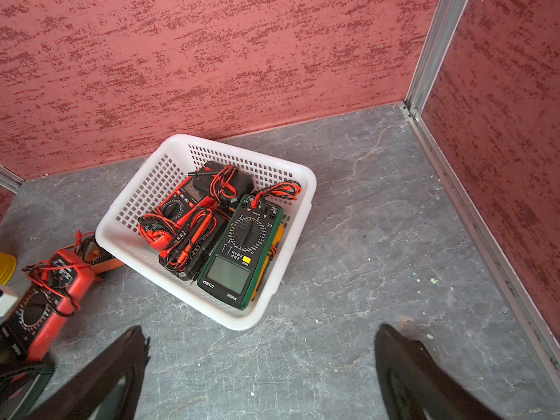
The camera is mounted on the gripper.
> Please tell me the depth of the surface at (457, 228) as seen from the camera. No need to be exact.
The camera is 44 cm from the surface at (457, 228).
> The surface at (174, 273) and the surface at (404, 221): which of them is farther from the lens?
The surface at (404, 221) is further.
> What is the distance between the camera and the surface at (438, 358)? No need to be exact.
About 36 cm from the camera.
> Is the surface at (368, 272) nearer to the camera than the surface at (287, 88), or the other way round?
Looks like the surface at (368, 272).
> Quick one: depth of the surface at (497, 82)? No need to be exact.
Looks like 41 cm.
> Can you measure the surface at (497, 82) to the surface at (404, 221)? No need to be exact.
It's about 25 cm.
